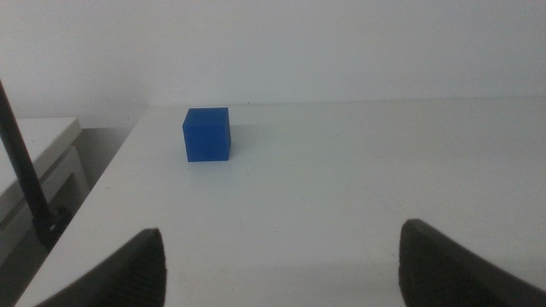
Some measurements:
Query: Is the thin dark rod or the blue cube nearer my end effector?
Result: The nearer one: the blue cube.
